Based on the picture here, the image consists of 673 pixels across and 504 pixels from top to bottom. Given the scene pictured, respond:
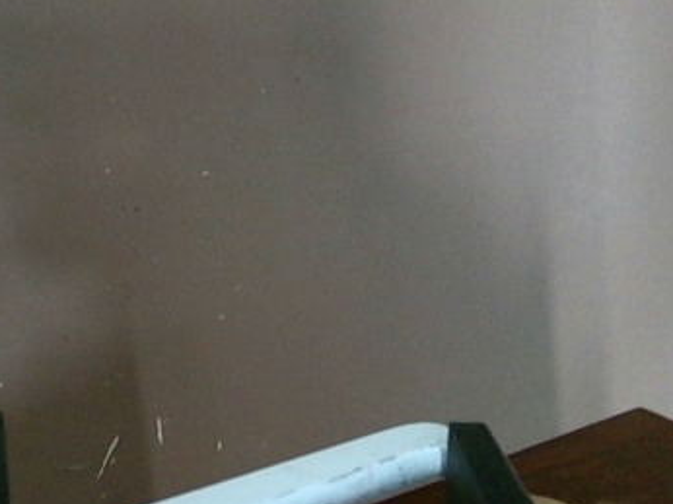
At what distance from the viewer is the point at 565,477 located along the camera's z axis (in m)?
0.202

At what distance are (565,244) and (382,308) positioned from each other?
0.096m

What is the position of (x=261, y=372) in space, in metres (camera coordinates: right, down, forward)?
(-0.031, 0.048, 0.304)

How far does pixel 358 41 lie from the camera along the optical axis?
296mm

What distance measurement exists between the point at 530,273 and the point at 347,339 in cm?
9.3

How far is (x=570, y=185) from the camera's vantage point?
0.353 metres

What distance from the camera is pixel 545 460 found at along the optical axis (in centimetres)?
21.0

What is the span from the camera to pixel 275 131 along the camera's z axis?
288 mm

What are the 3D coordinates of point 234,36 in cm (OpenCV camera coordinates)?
(-3.8, -8.0, 27.4)

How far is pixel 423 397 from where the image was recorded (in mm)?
340

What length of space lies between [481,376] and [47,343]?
190 mm

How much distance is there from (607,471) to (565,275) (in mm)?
166

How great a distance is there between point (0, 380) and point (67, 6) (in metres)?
0.134

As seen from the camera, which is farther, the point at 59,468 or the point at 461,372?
the point at 461,372

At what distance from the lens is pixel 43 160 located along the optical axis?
0.253 metres

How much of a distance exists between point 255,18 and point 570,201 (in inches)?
6.66

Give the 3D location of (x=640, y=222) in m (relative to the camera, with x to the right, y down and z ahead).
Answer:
(0.143, -0.015, 0.375)

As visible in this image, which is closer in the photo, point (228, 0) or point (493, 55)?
point (228, 0)

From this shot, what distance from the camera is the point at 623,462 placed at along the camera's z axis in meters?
0.210

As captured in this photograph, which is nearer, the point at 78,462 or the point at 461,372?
the point at 78,462

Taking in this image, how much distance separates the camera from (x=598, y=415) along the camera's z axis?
0.386 meters

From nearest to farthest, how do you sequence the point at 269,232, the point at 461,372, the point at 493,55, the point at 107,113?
1. the point at 107,113
2. the point at 269,232
3. the point at 493,55
4. the point at 461,372

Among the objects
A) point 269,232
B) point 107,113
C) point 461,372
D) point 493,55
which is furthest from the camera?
point 461,372
